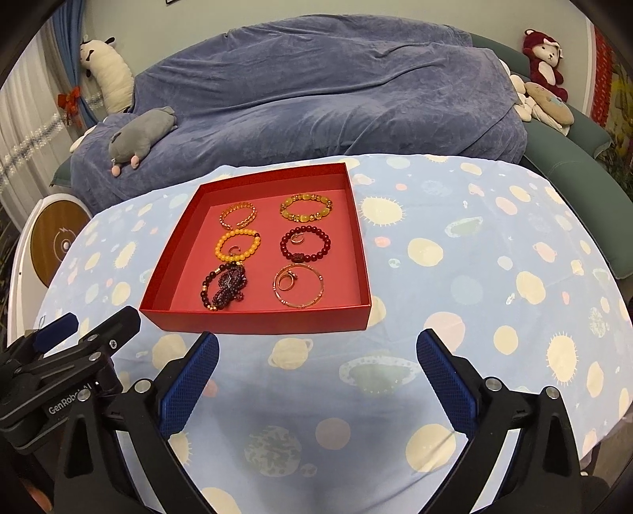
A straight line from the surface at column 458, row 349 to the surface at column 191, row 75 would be 162.6 cm long.
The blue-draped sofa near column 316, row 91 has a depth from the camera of 97.1 cm.
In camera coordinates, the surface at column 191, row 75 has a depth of 93.9 cm.
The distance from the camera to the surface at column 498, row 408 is 4.6 cm.
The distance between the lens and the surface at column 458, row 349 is 20.6 cm.
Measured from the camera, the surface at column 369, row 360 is 21.5 cm away.
